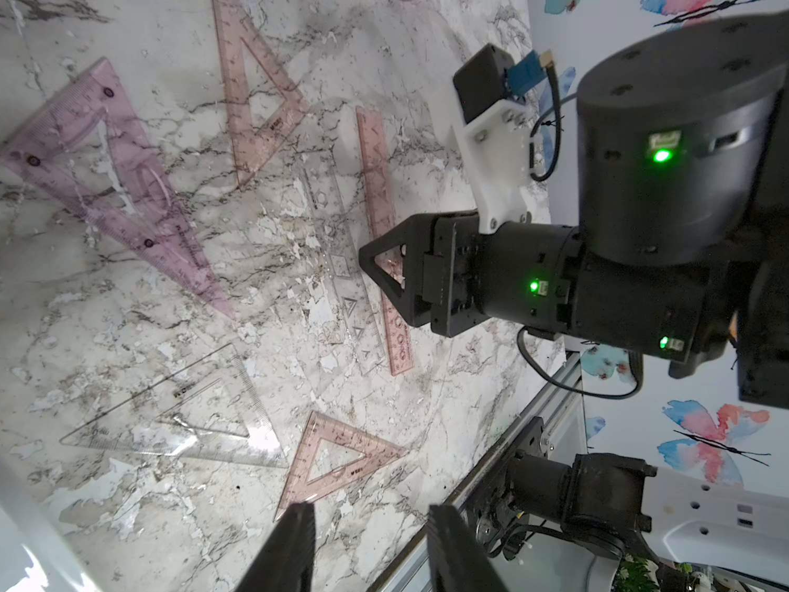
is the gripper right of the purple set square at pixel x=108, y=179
yep

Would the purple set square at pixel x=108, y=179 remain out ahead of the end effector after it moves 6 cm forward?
yep

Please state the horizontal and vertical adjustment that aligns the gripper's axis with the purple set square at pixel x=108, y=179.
12.7 cm left and 6.8 cm up

